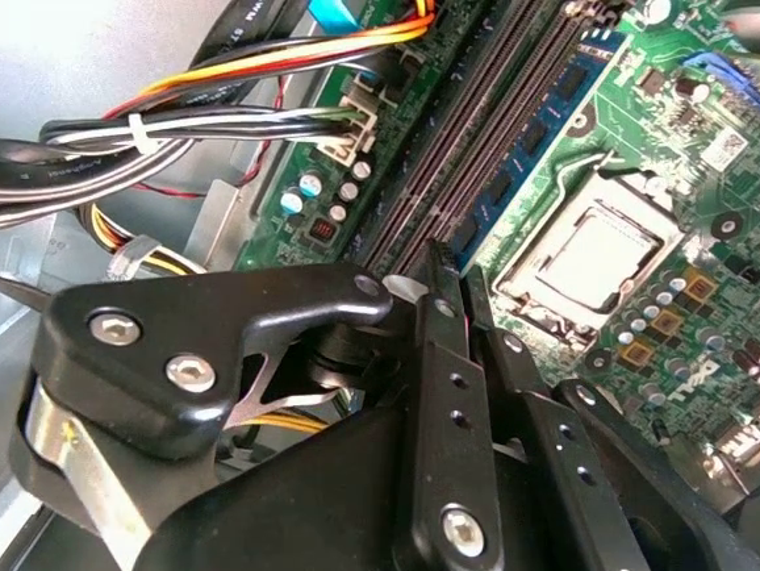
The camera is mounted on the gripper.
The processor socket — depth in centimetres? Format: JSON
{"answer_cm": 19.7}

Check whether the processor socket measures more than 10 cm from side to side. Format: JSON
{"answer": false}

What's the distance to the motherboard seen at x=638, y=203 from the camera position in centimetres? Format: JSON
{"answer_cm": 18.9}

